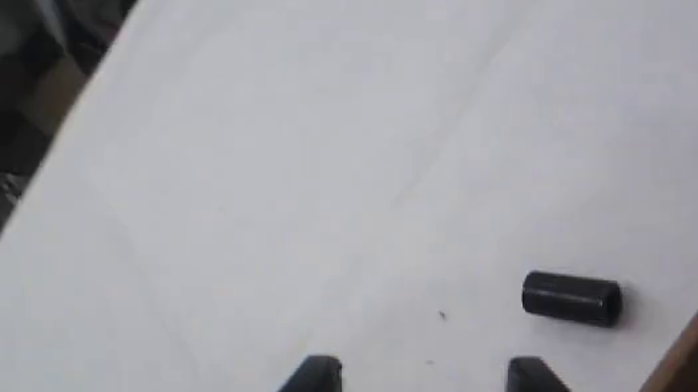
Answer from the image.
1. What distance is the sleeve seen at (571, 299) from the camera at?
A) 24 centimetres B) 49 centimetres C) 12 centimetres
A
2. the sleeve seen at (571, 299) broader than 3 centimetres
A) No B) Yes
A
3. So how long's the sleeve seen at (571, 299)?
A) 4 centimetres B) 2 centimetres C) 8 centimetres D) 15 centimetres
A
